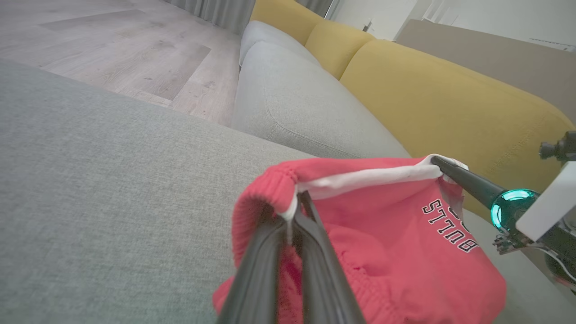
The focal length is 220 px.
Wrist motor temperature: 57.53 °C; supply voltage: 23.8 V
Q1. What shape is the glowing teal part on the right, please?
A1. It is shaped like a ring.

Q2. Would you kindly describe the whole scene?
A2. A red garment with white trim and the word "BULLS" is held up by a dark gripper in front and a robot arm on the right. It is over a grey sofa with yellow back cushions. A pale wood-plank floor can be seen in the background.

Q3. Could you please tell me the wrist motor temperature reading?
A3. The wrist motor temperature is 57.53 °C.

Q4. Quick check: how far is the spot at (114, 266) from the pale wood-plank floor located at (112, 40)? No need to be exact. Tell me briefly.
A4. That's roughly 64 inches.

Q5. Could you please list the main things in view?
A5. Red garment, grey and yellow sofa, wooden floor

